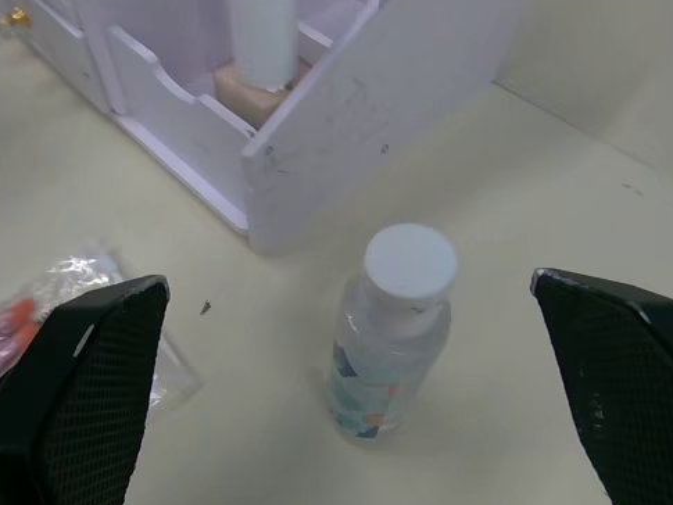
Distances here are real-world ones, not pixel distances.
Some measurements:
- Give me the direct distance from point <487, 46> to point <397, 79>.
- about 0.084 metres
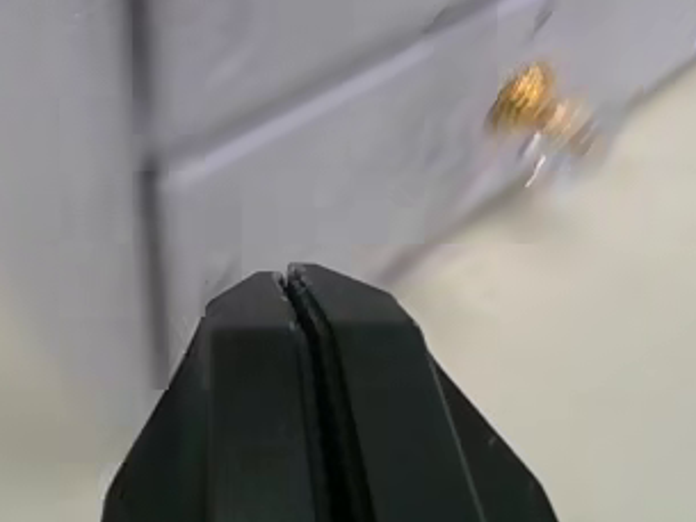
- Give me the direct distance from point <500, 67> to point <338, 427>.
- about 0.102 metres
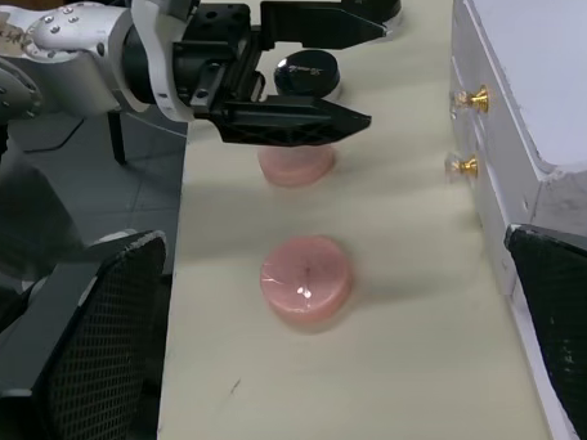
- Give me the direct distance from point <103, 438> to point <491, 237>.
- about 0.254 metres
